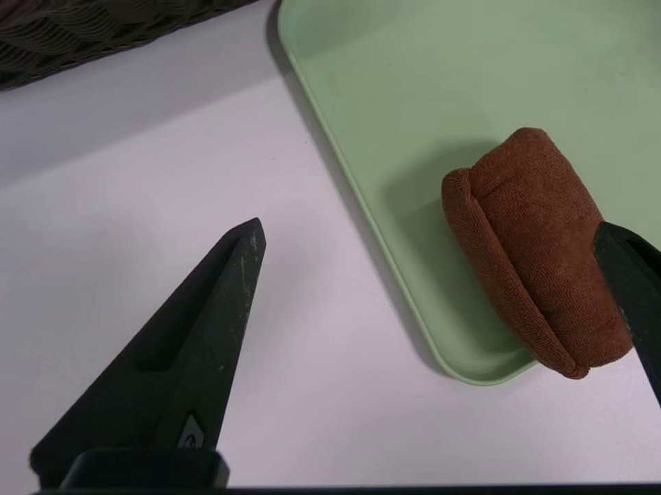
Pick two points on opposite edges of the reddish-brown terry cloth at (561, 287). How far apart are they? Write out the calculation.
Physical size ≈ 12.0 cm
Edge pixels: (489, 153), (602, 364)
Size in pixels = √((602 − 489)² + (364 − 153)²) = 239 px
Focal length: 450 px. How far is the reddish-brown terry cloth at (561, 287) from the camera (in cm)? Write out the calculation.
Distance from the camera = focal length × physical size ÷ size in pixels = 450 × 12.0 ÷ 239 = 22.6 cm
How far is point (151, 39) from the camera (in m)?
0.261
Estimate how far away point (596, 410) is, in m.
0.279
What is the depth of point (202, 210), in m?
0.258
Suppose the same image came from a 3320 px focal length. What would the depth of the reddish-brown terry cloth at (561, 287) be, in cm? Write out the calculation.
Distance from the camera = focal length × physical size ÷ size in pixels = 3320 × 12.0 ÷ 239 = 166.7 cm
